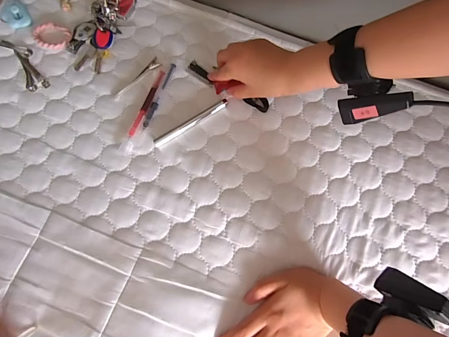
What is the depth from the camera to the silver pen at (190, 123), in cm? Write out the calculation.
Opposite edges: (154, 145), (228, 101)
Real span parallel to the image plane ≈ 12.2 cm
Span in the image = √((228 - 154)² + (145 - 101)²) = 86 px
Focal length ≈ 310 px
Depth = focal length × real span / span in the image = 310 × 12.2 / 86 = 44.0 cm
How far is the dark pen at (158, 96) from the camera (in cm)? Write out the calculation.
Opposite edges: (174, 63), (143, 129)
Real span parallel to the image plane ≈ 10.6 cm
Span in the image = √((174 - 143)² + (129 - 63)²) = 73 px
Depth = focal length × real span / span in the image = 310 × 10.6 / 73 = 45.0 cm
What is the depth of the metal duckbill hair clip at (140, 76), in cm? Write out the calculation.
Opposite edges: (114, 95), (159, 62)
Real span parallel to the image plane ≈ 8.3 cm
Span in the image = √((159 - 114)² + (95 - 62)²) = 56 px
Depth = focal length × real span / span in the image = 310 × 8.3 / 56 = 45.9 cm
